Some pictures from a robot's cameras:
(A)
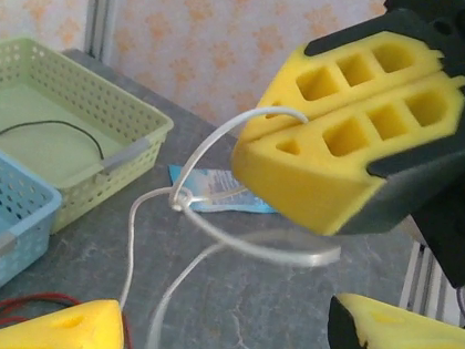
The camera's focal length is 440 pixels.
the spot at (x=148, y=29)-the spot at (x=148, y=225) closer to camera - the spot at (x=148, y=225)
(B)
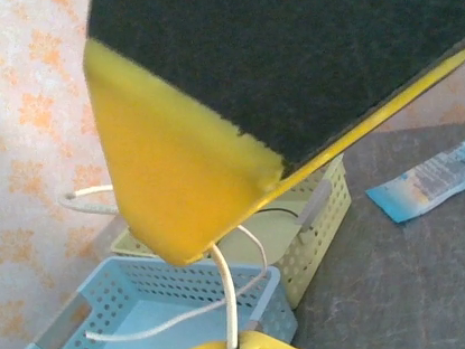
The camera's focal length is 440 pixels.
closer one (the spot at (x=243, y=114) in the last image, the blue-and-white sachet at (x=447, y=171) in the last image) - the spot at (x=243, y=114) in the last image
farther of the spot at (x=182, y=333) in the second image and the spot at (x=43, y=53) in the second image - the spot at (x=43, y=53) in the second image
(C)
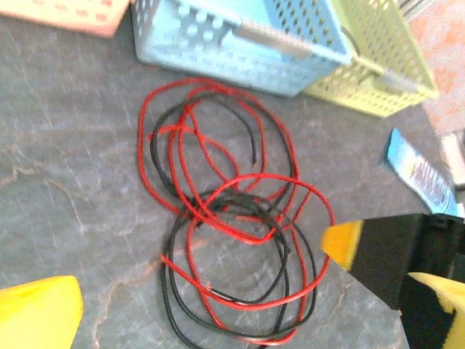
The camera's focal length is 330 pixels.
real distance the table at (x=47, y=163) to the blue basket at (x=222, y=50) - 16.8 cm
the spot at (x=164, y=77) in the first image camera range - 84.9 cm
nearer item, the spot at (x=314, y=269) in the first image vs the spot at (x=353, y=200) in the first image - the spot at (x=353, y=200) in the first image
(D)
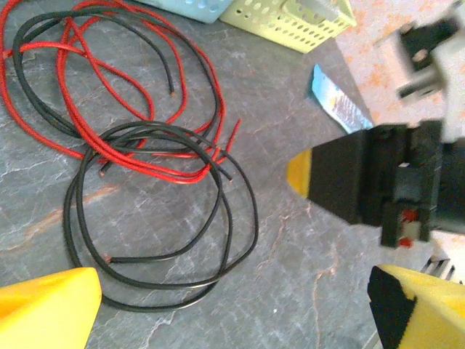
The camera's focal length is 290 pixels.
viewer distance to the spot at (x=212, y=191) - 22.7 cm
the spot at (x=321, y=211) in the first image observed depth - 12.4 cm
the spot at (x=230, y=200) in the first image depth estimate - 60.6 cm
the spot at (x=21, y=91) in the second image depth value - 61.1 cm
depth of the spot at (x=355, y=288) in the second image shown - 47.5 cm
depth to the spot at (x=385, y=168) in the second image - 63.2 cm
